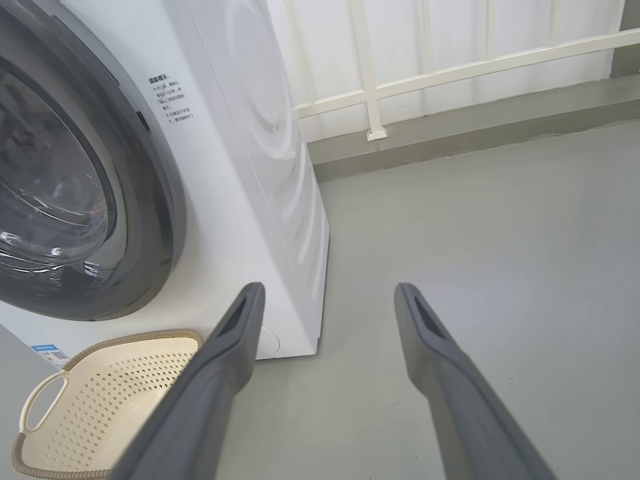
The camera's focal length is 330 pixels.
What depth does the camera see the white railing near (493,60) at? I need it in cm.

103.4

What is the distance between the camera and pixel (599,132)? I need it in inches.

38.4

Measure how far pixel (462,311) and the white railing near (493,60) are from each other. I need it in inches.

35.0

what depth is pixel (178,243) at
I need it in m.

0.411

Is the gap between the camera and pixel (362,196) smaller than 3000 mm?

Yes

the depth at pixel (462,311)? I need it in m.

0.593

